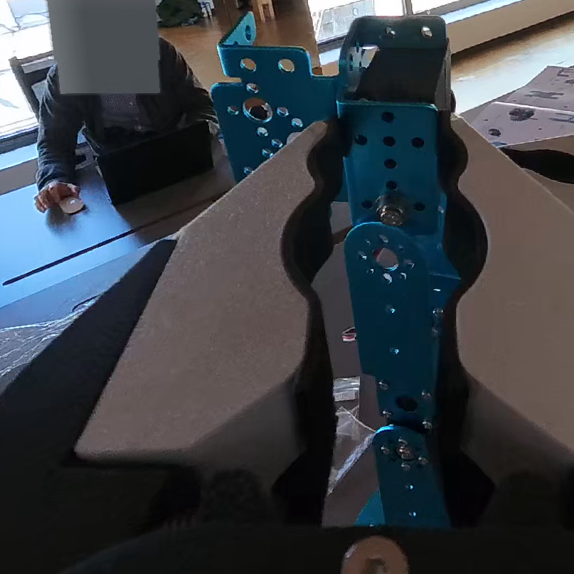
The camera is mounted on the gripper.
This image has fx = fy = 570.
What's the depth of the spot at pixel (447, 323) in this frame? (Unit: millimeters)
78
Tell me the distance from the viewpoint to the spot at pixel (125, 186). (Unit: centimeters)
175.3
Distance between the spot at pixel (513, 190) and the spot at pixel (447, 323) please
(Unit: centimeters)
3.5
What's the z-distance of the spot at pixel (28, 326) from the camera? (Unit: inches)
26.2
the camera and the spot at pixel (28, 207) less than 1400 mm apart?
no
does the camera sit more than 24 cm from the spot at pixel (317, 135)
no
